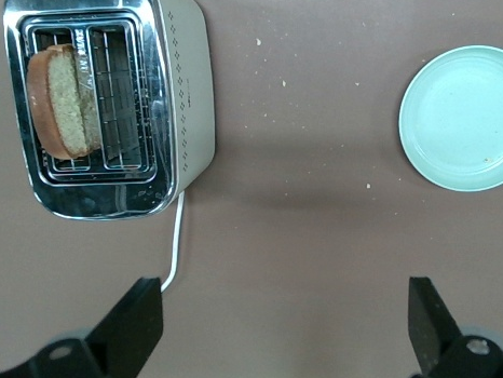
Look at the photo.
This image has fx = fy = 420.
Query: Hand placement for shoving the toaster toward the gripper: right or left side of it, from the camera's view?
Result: left
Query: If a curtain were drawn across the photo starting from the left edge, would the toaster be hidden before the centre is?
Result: yes
